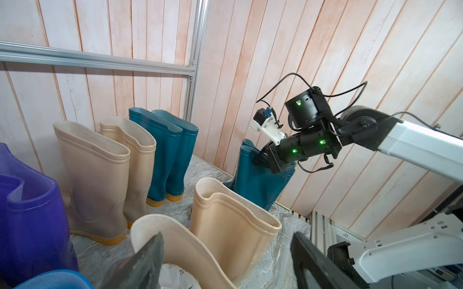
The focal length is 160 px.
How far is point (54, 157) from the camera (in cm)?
44.6
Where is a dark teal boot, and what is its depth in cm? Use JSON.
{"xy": [166, 133], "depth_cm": 42.3}
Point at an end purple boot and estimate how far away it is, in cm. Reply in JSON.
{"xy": [36, 245], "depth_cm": 22.0}
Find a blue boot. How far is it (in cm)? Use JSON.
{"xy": [259, 185], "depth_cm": 46.1}
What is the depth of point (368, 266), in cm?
36.1
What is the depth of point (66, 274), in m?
0.141
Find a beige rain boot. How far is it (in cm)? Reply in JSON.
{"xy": [95, 158], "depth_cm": 30.4}
